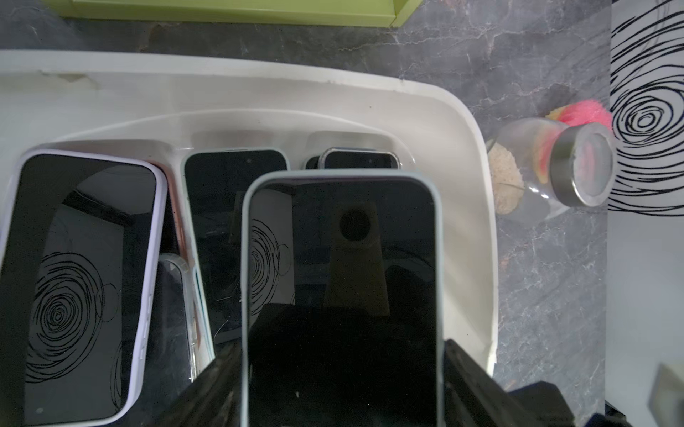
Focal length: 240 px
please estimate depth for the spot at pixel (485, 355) Somewhere near 20.9 cm.
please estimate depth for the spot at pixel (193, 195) Somewhere near 16.3 cm.
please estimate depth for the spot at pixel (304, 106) Somewhere near 17.1 cm.
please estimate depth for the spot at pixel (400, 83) Somewhere near 16.2 cm.
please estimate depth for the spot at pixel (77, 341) Somewhere near 14.2 cm.
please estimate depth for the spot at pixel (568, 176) Somewhere near 20.1 cm.
